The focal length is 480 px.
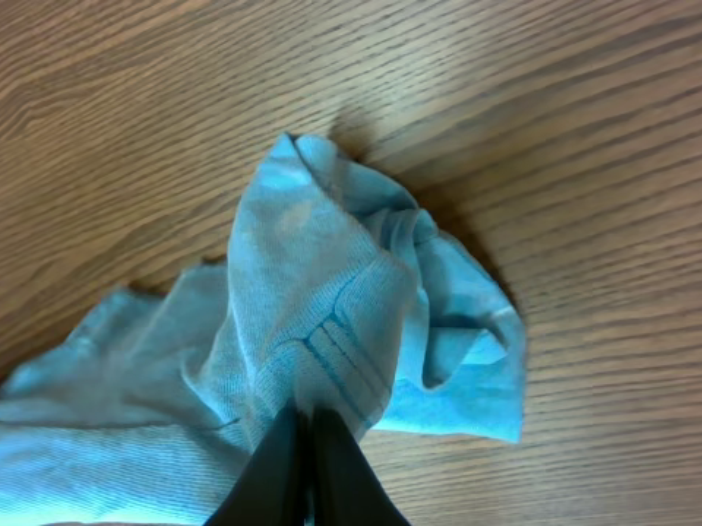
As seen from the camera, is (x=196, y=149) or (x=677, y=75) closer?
(x=677, y=75)

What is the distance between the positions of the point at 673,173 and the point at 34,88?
33.6 cm

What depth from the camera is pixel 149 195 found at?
0.883 feet

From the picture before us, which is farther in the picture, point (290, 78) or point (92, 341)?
point (92, 341)

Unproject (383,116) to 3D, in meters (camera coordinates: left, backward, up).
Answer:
(-0.016, -0.234, 0.072)

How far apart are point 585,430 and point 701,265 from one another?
0.338 feet

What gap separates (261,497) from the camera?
0.06 meters

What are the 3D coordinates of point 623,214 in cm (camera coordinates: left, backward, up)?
(-12.6, -23.1, 2.3)

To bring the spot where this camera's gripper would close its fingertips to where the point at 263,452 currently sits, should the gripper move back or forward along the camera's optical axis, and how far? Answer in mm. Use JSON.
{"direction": "back", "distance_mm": 23}

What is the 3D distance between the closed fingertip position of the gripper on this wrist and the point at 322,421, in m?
0.01

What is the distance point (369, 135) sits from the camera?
23.8cm

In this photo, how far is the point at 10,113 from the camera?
0.27 meters

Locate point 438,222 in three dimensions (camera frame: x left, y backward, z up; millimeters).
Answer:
(-44, -246, 21)

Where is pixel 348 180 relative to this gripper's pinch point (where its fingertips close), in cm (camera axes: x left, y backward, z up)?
(-0.8, -13.6, 7.4)

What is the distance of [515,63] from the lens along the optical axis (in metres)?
0.22

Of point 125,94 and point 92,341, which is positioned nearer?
point 125,94

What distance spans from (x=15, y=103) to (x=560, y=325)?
0.33 meters

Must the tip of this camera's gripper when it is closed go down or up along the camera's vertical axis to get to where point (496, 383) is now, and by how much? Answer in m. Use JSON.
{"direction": "down", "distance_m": 0.025}

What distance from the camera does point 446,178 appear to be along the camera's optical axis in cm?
23.9

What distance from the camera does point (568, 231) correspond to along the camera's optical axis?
0.780 feet

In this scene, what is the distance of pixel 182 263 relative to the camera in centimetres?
28.0

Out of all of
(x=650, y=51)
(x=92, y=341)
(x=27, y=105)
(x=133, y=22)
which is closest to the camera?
(x=650, y=51)

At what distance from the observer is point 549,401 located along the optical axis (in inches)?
10.55

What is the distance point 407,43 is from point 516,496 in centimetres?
26.1

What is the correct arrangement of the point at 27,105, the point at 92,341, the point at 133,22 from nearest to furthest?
1. the point at 133,22
2. the point at 27,105
3. the point at 92,341

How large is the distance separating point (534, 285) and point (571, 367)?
0.05 metres

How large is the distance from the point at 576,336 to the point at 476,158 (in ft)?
0.35
